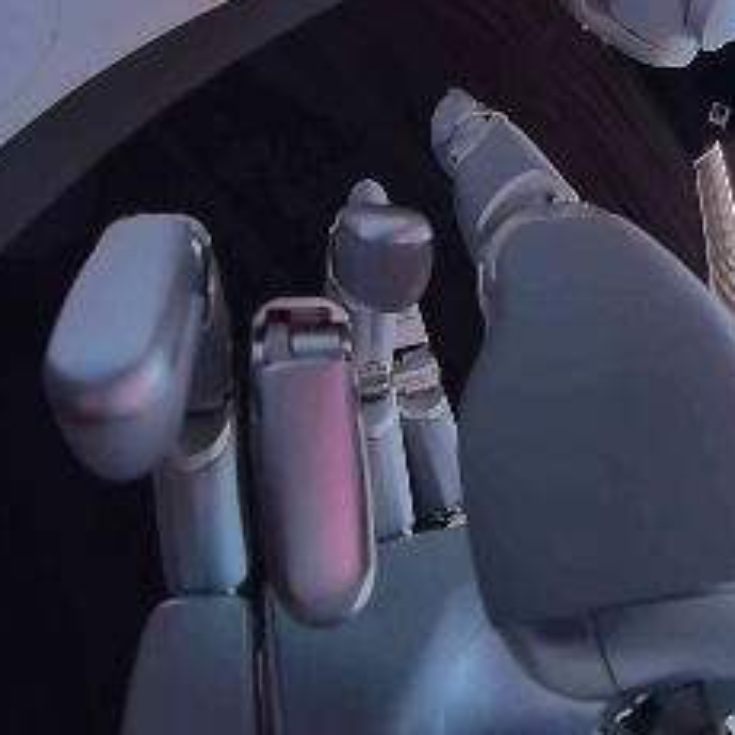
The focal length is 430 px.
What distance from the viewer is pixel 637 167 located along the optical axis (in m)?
1.763

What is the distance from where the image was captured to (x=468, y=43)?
121.8 cm

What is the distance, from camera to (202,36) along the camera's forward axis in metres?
0.287

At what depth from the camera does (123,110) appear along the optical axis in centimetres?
26.9

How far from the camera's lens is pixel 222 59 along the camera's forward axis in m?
0.335

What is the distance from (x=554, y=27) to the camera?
1687mm

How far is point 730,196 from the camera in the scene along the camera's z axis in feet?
6.165

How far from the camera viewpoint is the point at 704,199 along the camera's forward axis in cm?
209.3

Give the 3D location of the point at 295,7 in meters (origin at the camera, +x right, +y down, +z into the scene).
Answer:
(-0.087, -0.277, 0.370)

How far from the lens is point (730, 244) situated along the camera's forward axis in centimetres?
172.5
